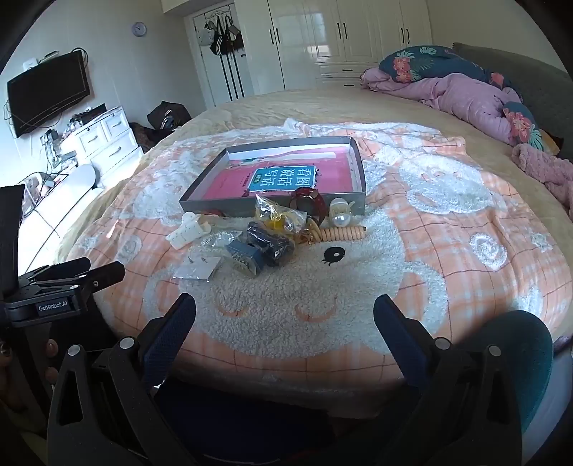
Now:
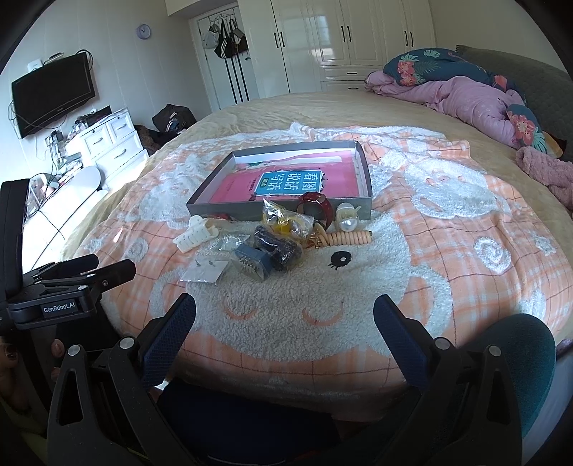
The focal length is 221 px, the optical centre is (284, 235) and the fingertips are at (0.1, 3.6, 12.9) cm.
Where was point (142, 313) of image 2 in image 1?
[135, 311]
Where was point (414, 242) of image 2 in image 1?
[408, 238]
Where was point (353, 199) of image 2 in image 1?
[347, 194]
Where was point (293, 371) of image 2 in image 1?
[286, 368]
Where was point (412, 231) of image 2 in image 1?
[406, 227]
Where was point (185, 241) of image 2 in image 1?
[178, 238]
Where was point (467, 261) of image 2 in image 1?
[463, 257]
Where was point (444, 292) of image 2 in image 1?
[439, 288]
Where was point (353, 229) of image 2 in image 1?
[346, 225]
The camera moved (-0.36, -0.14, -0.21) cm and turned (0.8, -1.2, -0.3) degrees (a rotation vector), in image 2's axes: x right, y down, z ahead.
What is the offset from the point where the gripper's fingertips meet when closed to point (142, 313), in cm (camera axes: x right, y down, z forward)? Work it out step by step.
Match in image 1: (135, 311)
Lens distortion: too large to triangulate
Estimated depth ≈ 25.4 cm
Right of the camera ≈ -20.5 cm
Down from the camera ≈ 11.2 cm
From the fingertips = (right, down, depth) − fingertips = (-20.5, 11.2, 25.4) − (0.1, 3.6, 12.9) = (-20.6, 7.6, 12.5) cm
Is that point where the fingertips would close? no
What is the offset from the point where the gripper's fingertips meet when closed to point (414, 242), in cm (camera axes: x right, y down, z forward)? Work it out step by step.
Match in image 1: (408, 238)
Lens distortion: too large to triangulate
Estimated depth ≈ 24.7 cm
Right of the camera ≈ 16.6 cm
Down from the camera ≈ 0.9 cm
From the fingertips = (right, down, depth) − fingertips = (16.6, 0.9, 24.7) − (0.1, 3.6, 12.9) = (16.5, -2.7, 11.8) cm
Is that point where the fingertips would close? no
